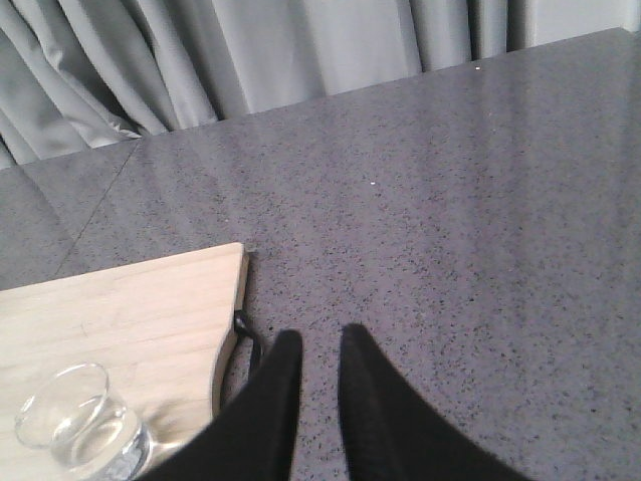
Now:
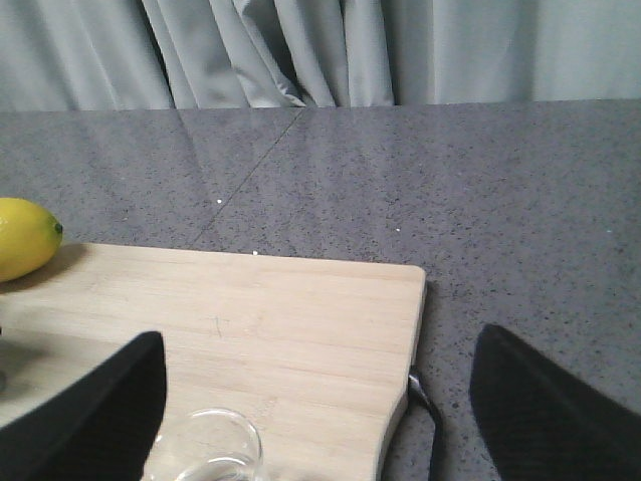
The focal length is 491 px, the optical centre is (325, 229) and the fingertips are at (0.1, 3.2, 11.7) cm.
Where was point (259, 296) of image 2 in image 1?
[115, 299]
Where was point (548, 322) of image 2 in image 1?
[331, 256]
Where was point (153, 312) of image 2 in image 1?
[27, 336]
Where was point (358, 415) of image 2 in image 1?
[197, 353]
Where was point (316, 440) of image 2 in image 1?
[168, 379]
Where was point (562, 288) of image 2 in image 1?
[341, 231]
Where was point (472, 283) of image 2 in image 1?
[282, 244]
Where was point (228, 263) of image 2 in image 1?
[85, 282]
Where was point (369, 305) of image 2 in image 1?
[202, 279]
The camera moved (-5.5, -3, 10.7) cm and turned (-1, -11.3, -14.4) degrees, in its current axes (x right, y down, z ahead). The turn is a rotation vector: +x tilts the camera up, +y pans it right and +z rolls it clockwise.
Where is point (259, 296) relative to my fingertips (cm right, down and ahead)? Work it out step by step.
In image 1: (115, 299)
Lens distortion: small
With the camera's turn undone = (115, 299) rotated by (1, 11.3, 14.4) degrees = (212, 247)
Parallax in y = 247 - 296 = -49 px
Pixels from centre = 247 - 229 = 18 px
Depth = (focal length * move down - pixels from centre * move ahead) / parallax = (491 * (-3) - 18 * 10.7) / (-49) = (-1473 - 192.6) / (-49) = -1665.6 / (-49) = 34.0 cm
Right of the camera = (x - centre x) * depth / focal length = (259 - 325) * 34.0 / 491 = -4.6 cm
Down from the camera = (y - centre y) * depth / focal length = (296 - 229) * 34.0 / 491 = 4.6 cm
Offset = (right, down, depth) - fingertips = (-4.6, 4.6, 34.0) - (0.1, 3.2, 11.7) = (-4.7, 1.4, 22.3) cm
Would closing now pinch that exact spot? no
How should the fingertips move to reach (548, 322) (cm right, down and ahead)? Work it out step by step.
In image 1: (331, 256)
Lens distortion: small
With the camera's turn undone = (331, 256) rotated by (1, 11.3, 14.4) degrees = (422, 261)
Parallax in x = 422 - 548 = -126 px
Pixels from centre = 422 - 325 = 97 px
Depth = (focal length * move right - pixels from centre * move ahead) / parallax = (491 * (-5.5) - 97 * 10.7) / (-126) = (-2700.5 - 1037.9) / (-126) = -3738.4 / (-126) = 29.7 cm
Right of the camera: about 13.3 cm
Down from the camera: about 5.6 cm
Offset = (right, down, depth) - fingertips = (13.3, 5.6, 29.7) - (0.1, 3.2, 11.7) = (13.2, 2.4, 18.0) cm
Would closing now pinch that exact spot? no
